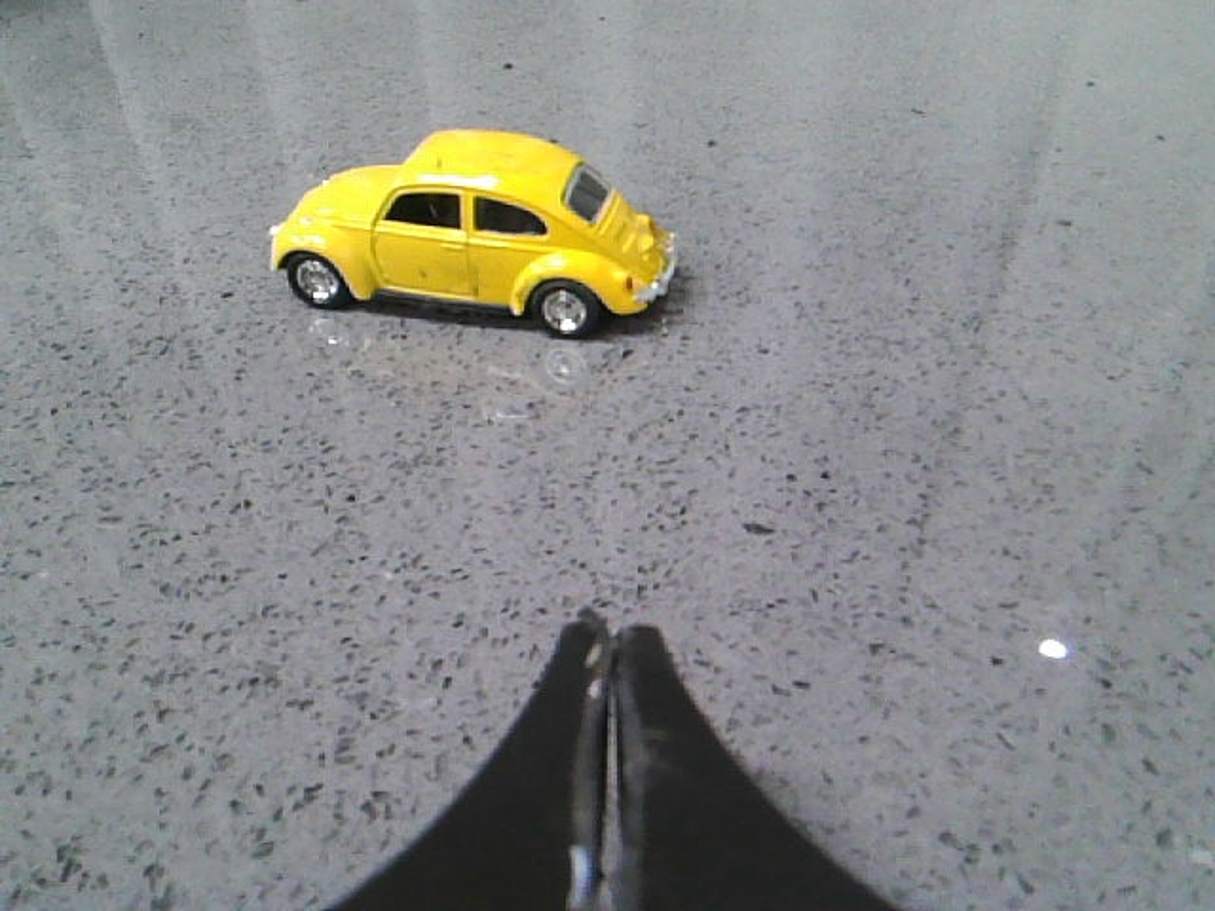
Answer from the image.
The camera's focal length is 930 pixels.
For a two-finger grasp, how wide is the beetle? around 1.8 inches
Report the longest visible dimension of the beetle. around 4.1 inches
